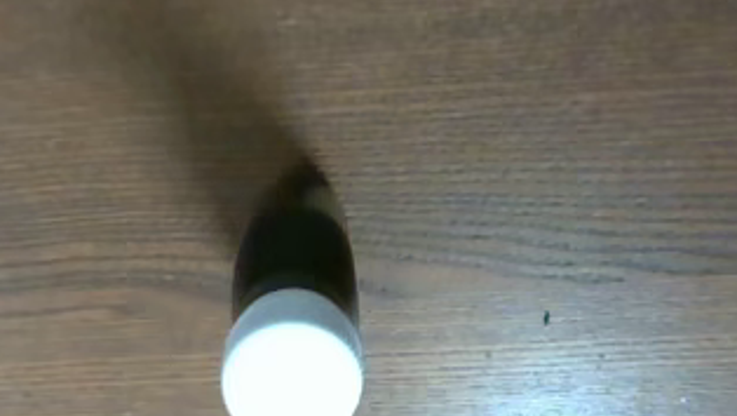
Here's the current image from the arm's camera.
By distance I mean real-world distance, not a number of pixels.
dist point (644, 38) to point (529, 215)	2.6 inches
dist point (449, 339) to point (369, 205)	2.2 inches
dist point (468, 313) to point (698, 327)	3.2 inches
